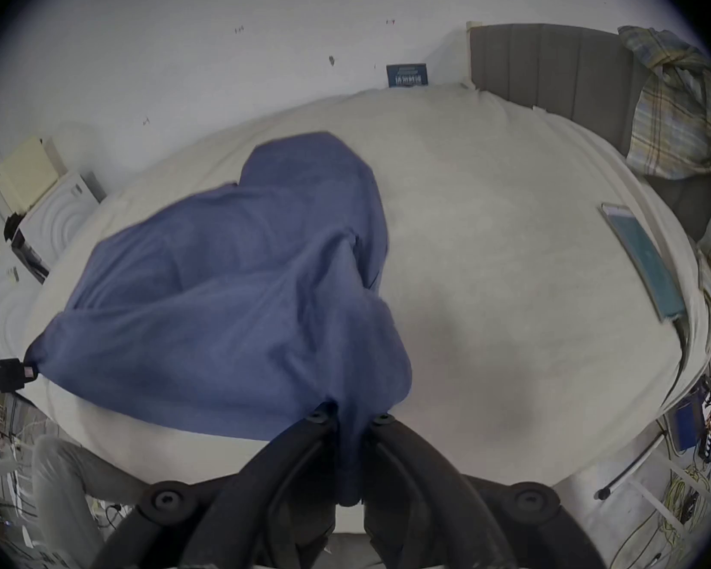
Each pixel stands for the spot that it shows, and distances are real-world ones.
The vector from the spot at pixel x=368, y=236 to the spot at pixel x=481, y=103 has a length of 611 mm.
Checking the spot at pixel x=391, y=218 against the spot at pixel x=493, y=308, the one with less depth is the spot at pixel x=493, y=308.
The spot at pixel x=481, y=103 is at a depth of 478 mm.
